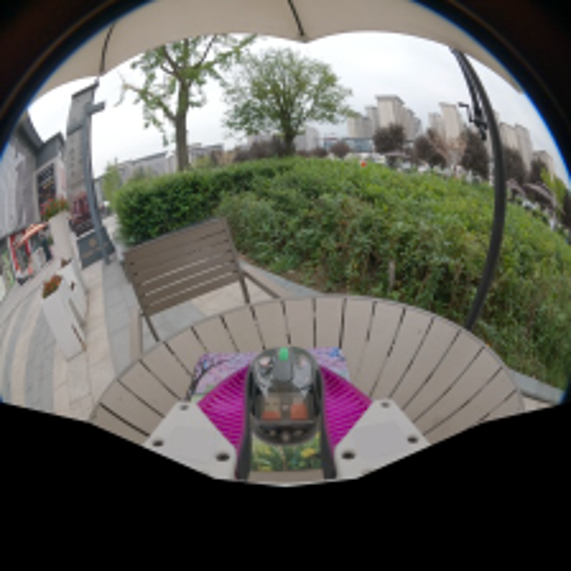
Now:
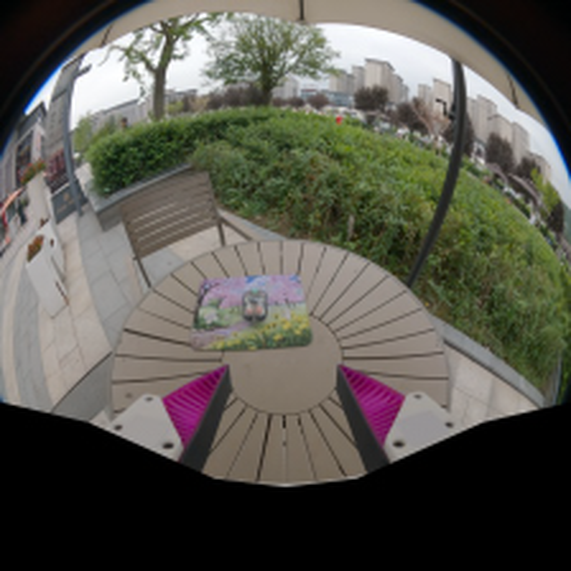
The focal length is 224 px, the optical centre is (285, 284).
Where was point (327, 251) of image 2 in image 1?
[378, 306]
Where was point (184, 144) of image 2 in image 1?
[210, 196]
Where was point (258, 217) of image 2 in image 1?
[291, 272]
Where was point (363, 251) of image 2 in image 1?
[408, 300]
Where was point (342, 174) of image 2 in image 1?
[376, 216]
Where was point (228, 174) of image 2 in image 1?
[256, 227]
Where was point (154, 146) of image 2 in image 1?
[179, 197]
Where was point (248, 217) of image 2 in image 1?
[281, 273]
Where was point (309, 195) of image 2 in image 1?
[344, 243]
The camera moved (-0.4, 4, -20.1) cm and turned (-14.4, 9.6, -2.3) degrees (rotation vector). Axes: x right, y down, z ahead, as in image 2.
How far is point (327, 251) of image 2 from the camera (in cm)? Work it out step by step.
In image 1: (378, 306)
Lens distortion: too large to triangulate
Estimated depth ≈ 71.5 cm
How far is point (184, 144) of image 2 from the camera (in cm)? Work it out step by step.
In image 1: (210, 196)
Lens distortion: too large to triangulate
Estimated depth ≈ 275.4 cm
